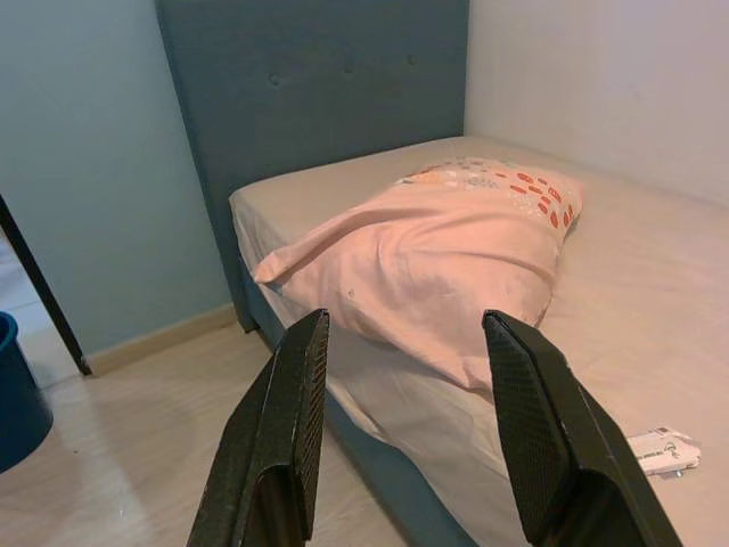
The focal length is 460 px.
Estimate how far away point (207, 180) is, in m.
1.112
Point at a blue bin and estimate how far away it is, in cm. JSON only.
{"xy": [17, 392], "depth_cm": 97.4}
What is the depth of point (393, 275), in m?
0.592
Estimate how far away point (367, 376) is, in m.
0.692
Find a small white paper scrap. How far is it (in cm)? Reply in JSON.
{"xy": [661, 448], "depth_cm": 45.6}
